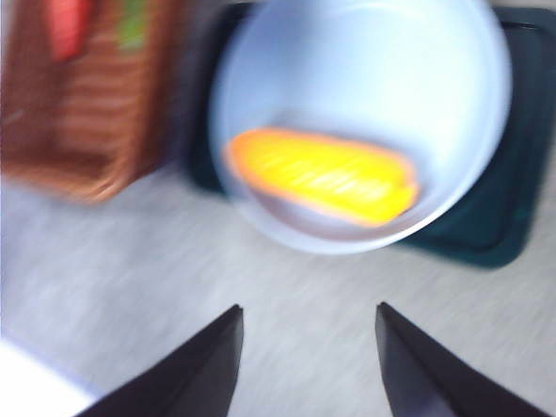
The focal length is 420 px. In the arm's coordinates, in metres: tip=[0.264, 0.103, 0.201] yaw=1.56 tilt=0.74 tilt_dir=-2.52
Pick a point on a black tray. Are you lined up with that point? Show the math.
Black tray: pixel (484, 231)
Going straight down, the gripper lands at: (434, 310)
Offset right in the picture ≈ 0.033 m
Offset up in the picture ≈ 0.048 m
Picture right, in the arm's axes = (cos(yaw), sin(yaw)) = (cos(1.56), sin(1.56)) = (0.011, 1.000)
Picture up, in the arm's axes = (-sin(yaw), cos(yaw)) = (-1.000, 0.011)
Move = offset right * picture right + offset up * picture up = 0.033 * (0.011, 1.000) + 0.048 * (-1.000, 0.011) = (-0.048, 0.034) m
Goal = tip + move = (0.264, 0.103) + (-0.048, 0.034) = (0.216, 0.137) m
Length of the move = sqrt((-0.048)^2 + 0.034^2) = 0.059 m
Lined up (within 0.02 m)? 0.059 >= 0.02, so no
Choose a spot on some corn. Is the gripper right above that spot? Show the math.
Corn: pixel (358, 183)
Going straight down, the gripper lands at: (434, 310)
Offset right in the picture ≈ -0.030 m
Offset up in the picture ≈ 0.074 m
Picture right, in the arm's axes = (cos(yaw), sin(yaw)) = (cos(1.56), sin(1.56)) = (0.011, 1.000)
Picture up, in the arm's axes = (-sin(yaw), cos(yaw)) = (-1.000, 0.011)
Move = offset right * picture right + offset up * picture up = -0.030 * (0.011, 1.000) + 0.074 * (-1.000, 0.011) = (-0.074, -0.029) m
Goal = tip + move = (0.264, 0.103) + (-0.074, -0.029) = (0.190, 0.074) m
Length of the move = sqrt((-0.074)^2 + (-0.029)^2) = 0.079 m
Lined up (within 0.02 m)? 0.079 >= 0.02, so no
